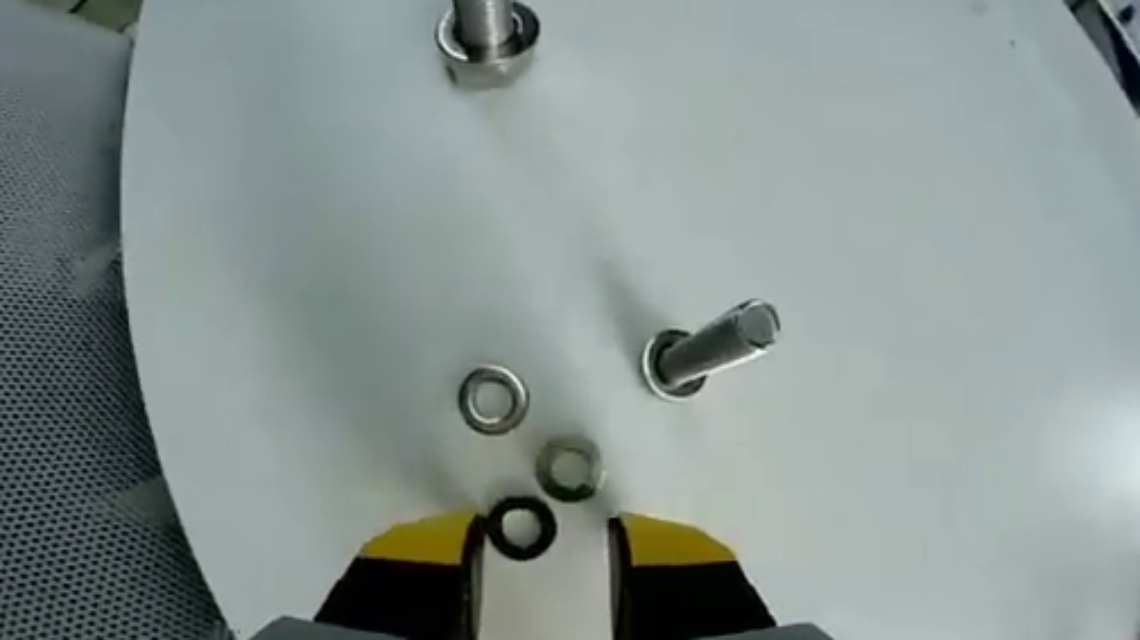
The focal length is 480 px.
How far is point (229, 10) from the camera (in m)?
0.189
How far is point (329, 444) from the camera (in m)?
0.133
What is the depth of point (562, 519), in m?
0.127
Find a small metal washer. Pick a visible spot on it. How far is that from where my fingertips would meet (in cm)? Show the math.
Where the fingertips would meet: pixel (563, 503), depth ≈ 12.8 cm
Small metal washer: pixel (498, 376), depth ≈ 13.7 cm
Ahead = object depth − fingertip depth = 13.7 − 12.8 = 0.9 cm
Right of the fingertips ≈ -1.8 cm
Down from the fingertips ≈ -3.6 cm
Distance = √(ahead² + right² + down²) = √(0.9² + (-1.8)² + (-3.6)²) = 4.1 cm
